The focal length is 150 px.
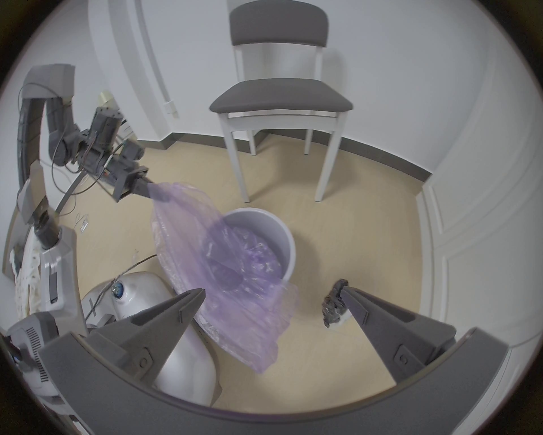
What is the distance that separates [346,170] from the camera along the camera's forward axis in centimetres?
77.6

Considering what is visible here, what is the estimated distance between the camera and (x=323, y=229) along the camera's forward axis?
596 millimetres

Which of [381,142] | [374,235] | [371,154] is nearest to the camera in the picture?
[374,235]

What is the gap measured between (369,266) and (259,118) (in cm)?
64.5

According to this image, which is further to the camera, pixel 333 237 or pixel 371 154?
pixel 371 154

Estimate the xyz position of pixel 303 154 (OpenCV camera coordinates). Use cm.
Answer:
(20.7, -39.5, 86.2)

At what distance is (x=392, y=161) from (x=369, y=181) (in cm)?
29.1

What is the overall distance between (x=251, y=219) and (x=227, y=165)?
58.4 centimetres

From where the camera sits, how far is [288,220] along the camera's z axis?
0.628m

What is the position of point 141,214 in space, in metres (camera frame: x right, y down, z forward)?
(-0.770, -0.019, 0.693)

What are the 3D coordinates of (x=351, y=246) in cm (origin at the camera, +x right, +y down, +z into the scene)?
(32.9, 12.0, 54.7)

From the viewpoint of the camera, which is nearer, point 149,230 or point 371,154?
point 149,230

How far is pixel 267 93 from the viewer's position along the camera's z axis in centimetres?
32.2

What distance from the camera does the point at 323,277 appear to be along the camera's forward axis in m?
0.495

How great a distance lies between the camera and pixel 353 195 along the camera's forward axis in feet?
2.227

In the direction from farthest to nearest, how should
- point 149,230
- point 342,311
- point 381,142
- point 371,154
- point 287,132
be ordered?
point 287,132, point 371,154, point 381,142, point 149,230, point 342,311

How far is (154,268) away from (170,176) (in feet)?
1.971

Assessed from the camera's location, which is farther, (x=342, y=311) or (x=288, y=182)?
(x=288, y=182)

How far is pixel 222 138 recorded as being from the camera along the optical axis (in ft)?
2.890

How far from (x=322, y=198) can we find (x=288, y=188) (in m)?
0.171

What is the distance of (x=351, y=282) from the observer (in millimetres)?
477

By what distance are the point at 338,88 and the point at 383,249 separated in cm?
84.8

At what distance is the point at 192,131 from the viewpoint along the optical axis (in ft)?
3.042
